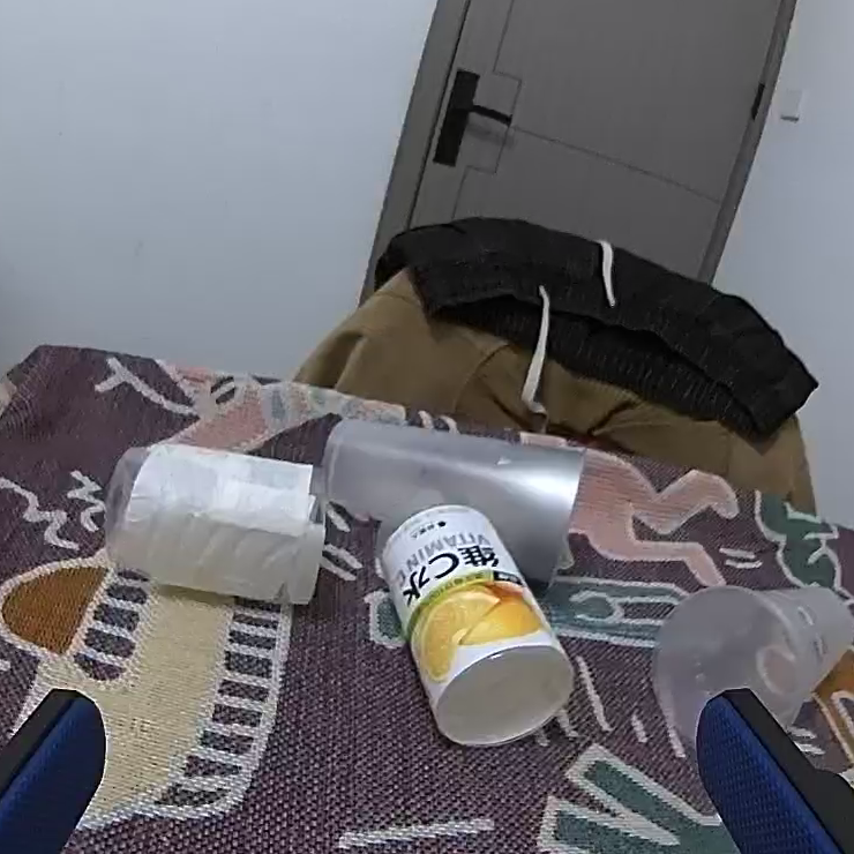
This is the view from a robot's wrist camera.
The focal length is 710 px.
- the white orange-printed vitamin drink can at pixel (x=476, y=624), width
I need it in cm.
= 5.9
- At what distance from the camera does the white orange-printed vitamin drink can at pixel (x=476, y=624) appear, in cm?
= 28.8
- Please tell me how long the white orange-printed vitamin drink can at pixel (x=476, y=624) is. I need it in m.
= 0.119
